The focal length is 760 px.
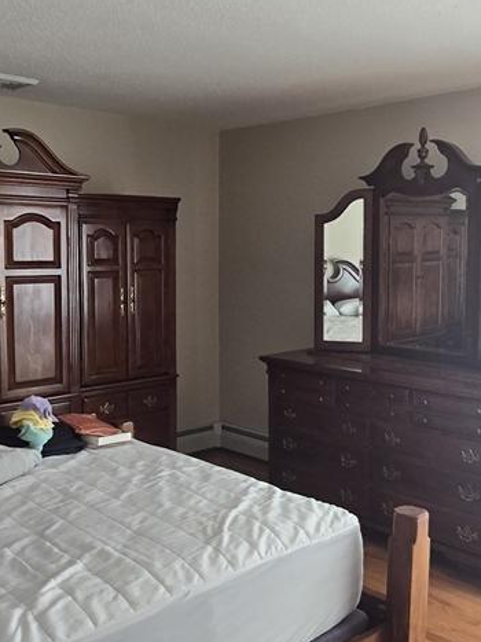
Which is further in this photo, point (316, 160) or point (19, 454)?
point (316, 160)

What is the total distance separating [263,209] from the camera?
520 cm

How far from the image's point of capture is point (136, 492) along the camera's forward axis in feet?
8.47

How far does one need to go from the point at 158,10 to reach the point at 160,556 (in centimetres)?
190

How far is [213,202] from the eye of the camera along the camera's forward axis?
5.54m

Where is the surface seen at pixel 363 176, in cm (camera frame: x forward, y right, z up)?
(428, 70, 82)

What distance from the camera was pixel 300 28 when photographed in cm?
298

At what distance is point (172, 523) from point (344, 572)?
540 millimetres

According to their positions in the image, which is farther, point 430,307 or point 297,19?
point 430,307

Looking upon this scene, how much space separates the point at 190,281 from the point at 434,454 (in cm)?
252

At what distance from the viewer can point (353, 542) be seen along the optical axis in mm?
2302

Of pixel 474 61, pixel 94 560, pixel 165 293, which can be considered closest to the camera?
pixel 94 560

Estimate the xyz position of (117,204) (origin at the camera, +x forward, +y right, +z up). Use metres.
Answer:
(4.41, -0.70, 0.67)

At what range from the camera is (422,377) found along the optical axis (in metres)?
3.57

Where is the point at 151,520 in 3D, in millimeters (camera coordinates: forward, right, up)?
(2307, -268, -607)

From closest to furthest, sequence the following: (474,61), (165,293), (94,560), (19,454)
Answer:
(94,560) < (19,454) < (474,61) < (165,293)

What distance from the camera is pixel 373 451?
380cm

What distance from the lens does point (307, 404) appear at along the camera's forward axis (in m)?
4.11

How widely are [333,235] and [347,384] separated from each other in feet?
2.98

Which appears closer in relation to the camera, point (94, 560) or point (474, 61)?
point (94, 560)

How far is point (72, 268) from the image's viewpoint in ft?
13.8

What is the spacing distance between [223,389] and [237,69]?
8.65 ft

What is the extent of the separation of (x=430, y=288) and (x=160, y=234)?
1700 mm
